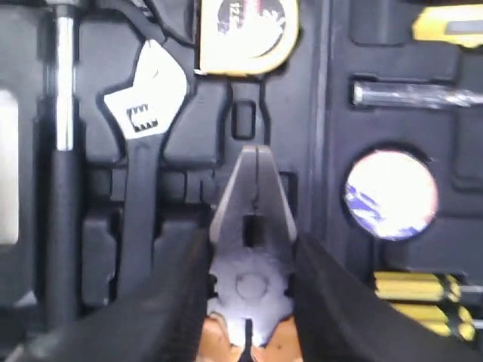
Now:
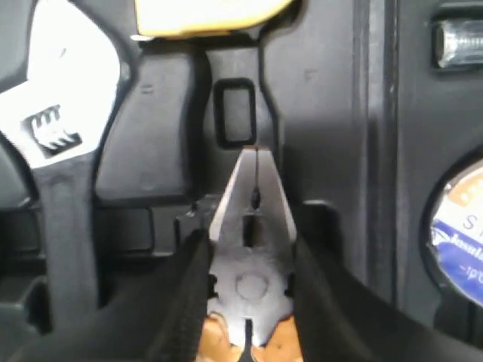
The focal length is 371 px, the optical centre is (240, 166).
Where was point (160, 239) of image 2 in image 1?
[190, 192]
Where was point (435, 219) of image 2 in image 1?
[348, 183]
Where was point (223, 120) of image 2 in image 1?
[236, 123]
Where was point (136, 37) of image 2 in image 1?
[197, 71]
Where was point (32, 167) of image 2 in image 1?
[125, 138]
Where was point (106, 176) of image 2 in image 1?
[170, 147]
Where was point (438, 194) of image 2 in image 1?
[350, 170]
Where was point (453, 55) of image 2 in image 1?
[360, 99]
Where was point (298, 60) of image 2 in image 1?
[282, 93]
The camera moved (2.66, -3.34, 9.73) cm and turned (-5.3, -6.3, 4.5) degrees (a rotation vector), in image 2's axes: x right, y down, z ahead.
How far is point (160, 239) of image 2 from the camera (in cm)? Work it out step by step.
In image 1: (190, 192)
Lens distortion: small
Without the rotation = (190, 192) rotated by (5.3, 6.3, -4.5) degrees = (232, 160)
Parallax in y = 160 - 239 = -79 px
Pixels from centre = 160 - 166 = -6 px
Depth = (focal length · move down - pixels from centre · move ahead) / parallax = (371 · (-3.34) - (-6) · 9.73) / (-79) = (-1239.14 - (-58.38)) / (-79) = -1180.76 / (-79) = 14.9 cm
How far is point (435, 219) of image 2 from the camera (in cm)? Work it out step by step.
In image 1: (348, 183)
Lens distortion: small
Without the rotation = (348, 183) rotated by (5.3, 6.3, -4.5) degrees = (394, 138)
Parallax in y = 138 - 219 = -81 px
Pixels from centre = 138 - 166 = -28 px
Depth = (focal length · move down - pixels from centre · move ahead) / parallax = (371 · (-3.34) - (-28) · 9.73) / (-81) = (-1239.14 - (-272.44)) / (-81) = -966.7 / (-81) = 11.9 cm
